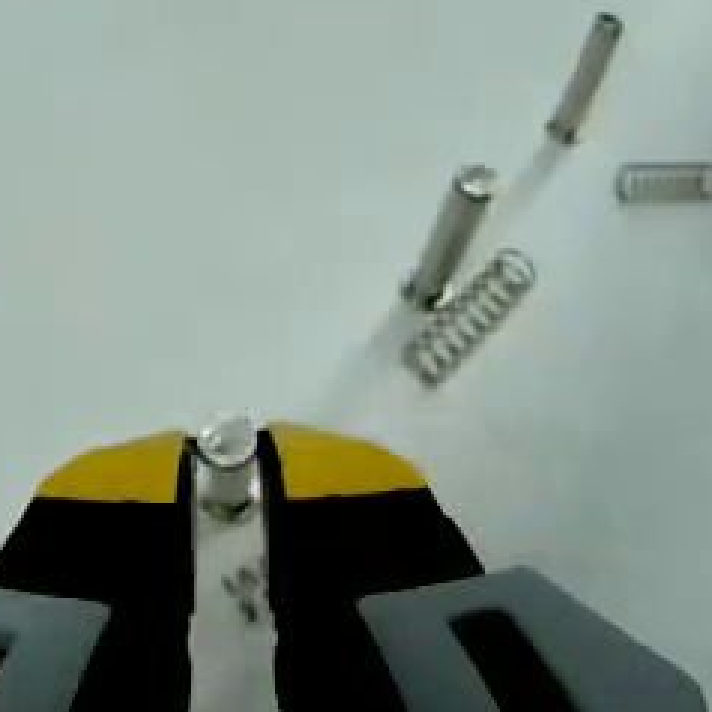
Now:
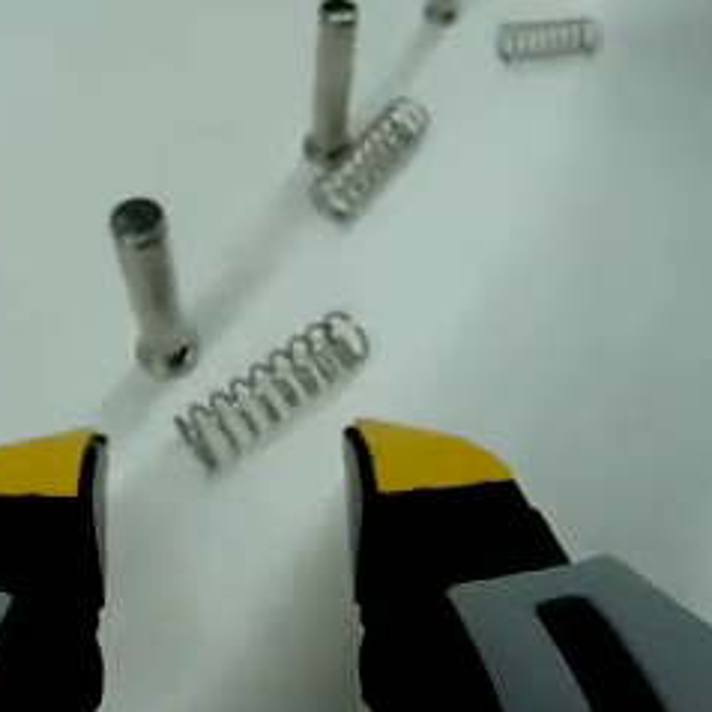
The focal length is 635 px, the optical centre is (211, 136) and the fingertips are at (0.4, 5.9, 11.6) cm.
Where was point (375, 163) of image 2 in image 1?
[474, 317]
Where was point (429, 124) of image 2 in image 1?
[535, 277]
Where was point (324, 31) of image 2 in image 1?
[454, 198]
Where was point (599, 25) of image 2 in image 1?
out of view
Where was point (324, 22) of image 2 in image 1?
[456, 190]
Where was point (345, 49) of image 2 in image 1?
[474, 216]
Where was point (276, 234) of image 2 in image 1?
[357, 388]
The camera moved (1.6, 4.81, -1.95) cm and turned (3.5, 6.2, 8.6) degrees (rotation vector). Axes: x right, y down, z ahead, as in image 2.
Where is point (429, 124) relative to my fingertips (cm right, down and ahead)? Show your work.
In image 1: (535, 277)
Lens distortion: noticeable, but triangulation still works here
Corrected for the turn = (535, 277) rotated by (-3.5, -6.2, -8.6) degrees = (476, 267)
Disparity in y = 267 - 124 = 143 px
Pixels from centre = 267 - 136 = 131 px
Depth = (focal length · move down - pixels from centre · move ahead) / disparity = (635 · 4.81 - 131 · (-1.95)) / 143 = (3054.35 - (-255.45)) / 143 = 3309.8 / 143 = 23.1 cm
Right of the camera ≈ 8.3 cm
Down from the camera ≈ -0.5 cm
From the fingertips = (right, down, depth) - fingertips = (8.3, -0.5, 23.1) - (0.4, 5.9, 11.6) = (7.9, -6.4, 11.5) cm
Would closing now pinch that exact spot? no
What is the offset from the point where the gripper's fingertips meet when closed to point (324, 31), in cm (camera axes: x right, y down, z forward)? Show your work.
In image 1: (454, 198)
Lens distortion: small
Corrected for the turn = (454, 198) rotated by (-3.5, -6.2, -8.6) degrees = (389, 203)
Disparity in y = 203 - 31 = 172 px
Pixels from centre = 203 - 136 = 67 px
Depth = (focal length · move down - pixels from centre · move ahead) / disparity = (635 · 4.81 - 67 · (-1.95)) / 172 = (3054.35 - (-130.65)) / 172 = 3185 / 172 = 18.5 cm
Right of the camera = (x - centre x) · depth / focal length = (324 - 211) · 18.5 / 635 = 3.3 cm
Down from the camera = (y - centre y) · depth / focal length = (31 - 136) · 18.5 / 635 = -3.1 cm
From the fingertips = (right, down, depth) - fingertips = (3.3, -3.1, 18.5) - (0.4, 5.9, 11.6) = (2.9, -9.0, 6.9) cm
Would closing now pinch that exact spot? no
